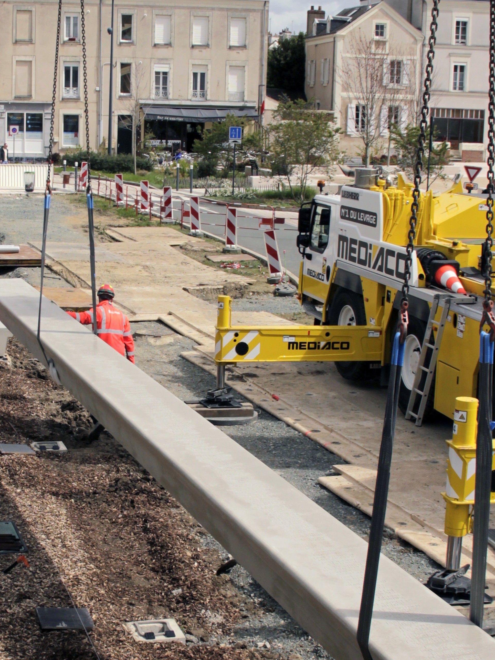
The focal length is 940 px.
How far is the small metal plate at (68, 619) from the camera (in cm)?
581.6
